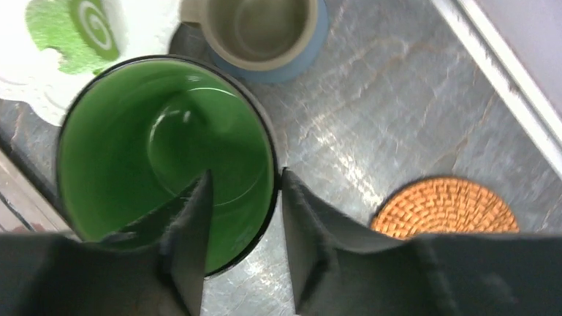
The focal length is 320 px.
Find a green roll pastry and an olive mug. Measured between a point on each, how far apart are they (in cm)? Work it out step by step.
Green roll pastry: pixel (72, 27), depth ≈ 20.2 cm
Olive mug: pixel (256, 12), depth ≈ 22.4 cm
Offset in the image plane ≈ 12.0 cm
Depth offset = 22.4 - 20.2 = 2.2 cm
Total distance = sqrt(offset in the image plane^2 + depth offset^2) = sqrt(12.0^2 + 2.2^2) = 12.2 cm
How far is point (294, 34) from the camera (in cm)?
22.3
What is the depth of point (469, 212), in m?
0.231
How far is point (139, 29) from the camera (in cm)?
23.7
